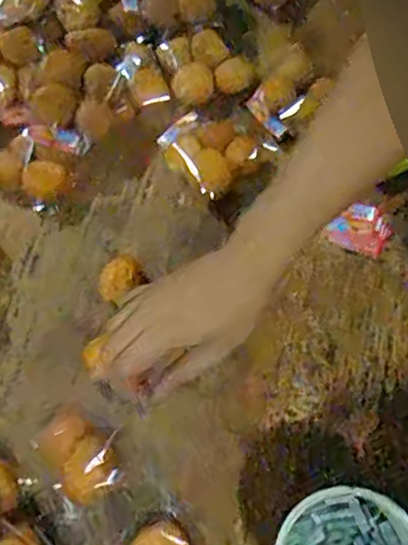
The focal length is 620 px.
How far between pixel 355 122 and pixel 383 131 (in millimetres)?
32

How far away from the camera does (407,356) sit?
610mm

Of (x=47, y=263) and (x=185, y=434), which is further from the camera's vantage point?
(x=47, y=263)

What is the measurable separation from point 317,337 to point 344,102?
0.26 m

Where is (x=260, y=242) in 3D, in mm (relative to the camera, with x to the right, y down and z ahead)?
(61, -33, 673)

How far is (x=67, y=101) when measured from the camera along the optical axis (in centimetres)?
67.9

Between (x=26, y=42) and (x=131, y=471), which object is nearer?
(x=131, y=471)

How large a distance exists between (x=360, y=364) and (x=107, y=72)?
0.42 metres

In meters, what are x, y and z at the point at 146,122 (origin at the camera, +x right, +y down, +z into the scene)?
(-0.066, -0.172, 0.700)

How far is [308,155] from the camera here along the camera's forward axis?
678 mm

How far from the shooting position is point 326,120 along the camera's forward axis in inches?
26.55

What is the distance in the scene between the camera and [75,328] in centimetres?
65.6

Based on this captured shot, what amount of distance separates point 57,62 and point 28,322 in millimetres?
284

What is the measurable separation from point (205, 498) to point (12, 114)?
1.439ft

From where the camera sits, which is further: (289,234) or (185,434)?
(289,234)

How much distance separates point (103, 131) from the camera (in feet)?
2.28

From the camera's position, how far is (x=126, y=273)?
665mm

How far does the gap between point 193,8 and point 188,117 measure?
14.3 centimetres

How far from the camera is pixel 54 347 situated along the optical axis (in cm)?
65.0

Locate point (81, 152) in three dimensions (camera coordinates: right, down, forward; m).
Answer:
(-0.136, -0.134, 0.690)

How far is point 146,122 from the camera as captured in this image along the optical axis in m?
0.70
